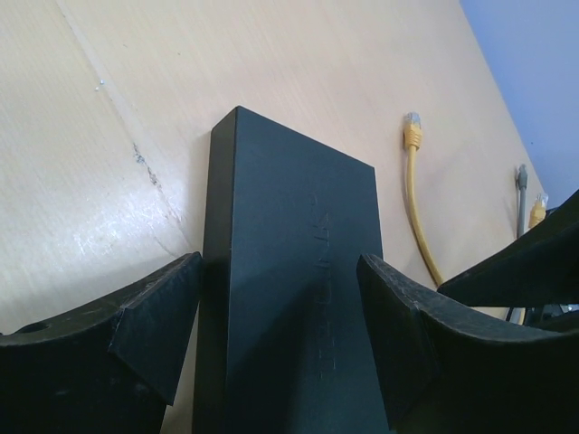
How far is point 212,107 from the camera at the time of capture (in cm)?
18.1

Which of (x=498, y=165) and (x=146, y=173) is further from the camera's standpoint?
(x=498, y=165)

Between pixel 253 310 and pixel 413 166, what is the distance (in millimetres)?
211

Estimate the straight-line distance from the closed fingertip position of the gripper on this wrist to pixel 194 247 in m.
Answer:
0.038

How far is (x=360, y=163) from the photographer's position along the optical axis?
20.3 cm

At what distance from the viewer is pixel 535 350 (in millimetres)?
43

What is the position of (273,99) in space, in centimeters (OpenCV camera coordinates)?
(-1.1, -7.4, 21.3)

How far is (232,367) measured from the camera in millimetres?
121

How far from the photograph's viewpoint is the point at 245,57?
0.677 ft

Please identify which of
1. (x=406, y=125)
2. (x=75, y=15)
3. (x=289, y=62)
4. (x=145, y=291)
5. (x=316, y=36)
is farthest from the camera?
(x=406, y=125)

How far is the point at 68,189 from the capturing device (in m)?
0.129

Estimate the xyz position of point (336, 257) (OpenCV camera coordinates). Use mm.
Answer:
(21, 17, 167)

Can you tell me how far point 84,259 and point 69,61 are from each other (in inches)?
3.17

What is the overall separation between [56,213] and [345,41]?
0.818 feet

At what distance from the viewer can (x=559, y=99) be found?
1.771 feet

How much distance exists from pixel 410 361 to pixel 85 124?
143mm

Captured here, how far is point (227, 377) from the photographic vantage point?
119 mm

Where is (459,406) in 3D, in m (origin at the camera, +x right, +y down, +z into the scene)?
(0.031, 0.034, 0.065)

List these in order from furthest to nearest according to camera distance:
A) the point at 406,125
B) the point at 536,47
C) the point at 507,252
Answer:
the point at 536,47, the point at 406,125, the point at 507,252

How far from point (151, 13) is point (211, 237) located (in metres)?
0.117

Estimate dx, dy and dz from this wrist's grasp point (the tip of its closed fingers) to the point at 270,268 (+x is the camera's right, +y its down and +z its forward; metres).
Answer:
(-0.003, 0.002, -0.008)

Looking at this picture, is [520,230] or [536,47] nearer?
[520,230]

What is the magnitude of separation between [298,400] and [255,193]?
0.083m

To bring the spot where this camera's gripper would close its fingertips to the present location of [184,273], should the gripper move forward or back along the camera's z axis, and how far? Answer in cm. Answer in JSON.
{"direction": "back", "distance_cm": 2.2}

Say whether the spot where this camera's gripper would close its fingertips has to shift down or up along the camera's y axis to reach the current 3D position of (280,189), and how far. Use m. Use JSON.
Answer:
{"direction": "up", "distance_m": 0.031}

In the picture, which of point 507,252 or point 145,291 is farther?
point 507,252

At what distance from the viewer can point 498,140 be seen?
1.585 feet
